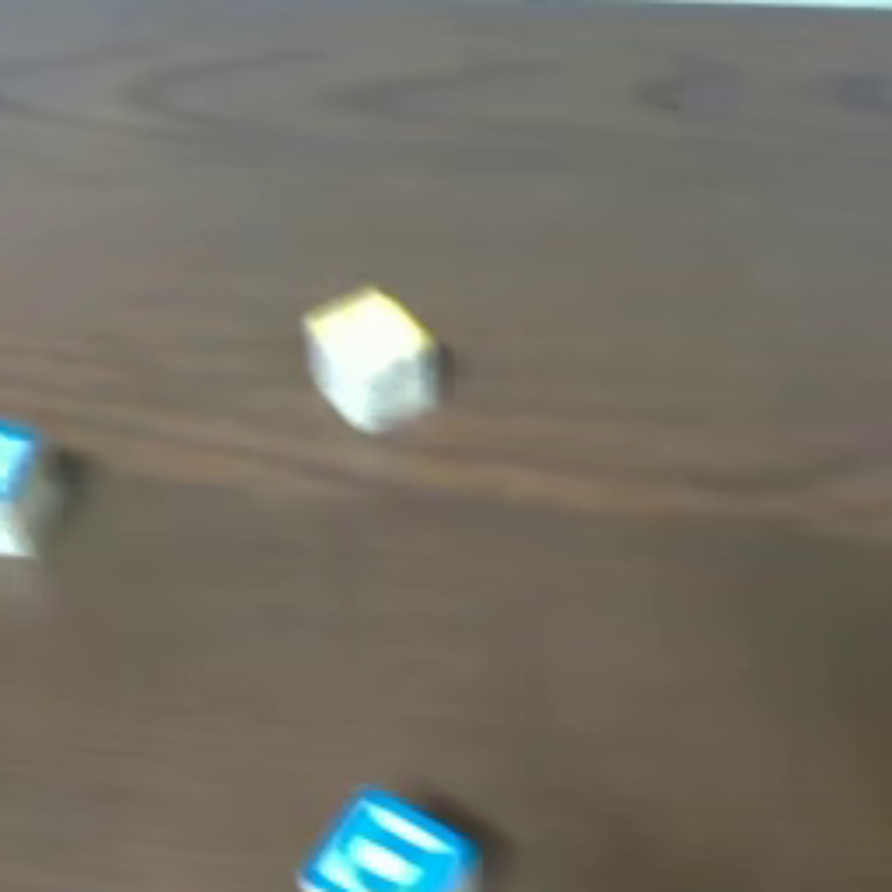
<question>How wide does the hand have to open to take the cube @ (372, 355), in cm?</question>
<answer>4.3 cm</answer>
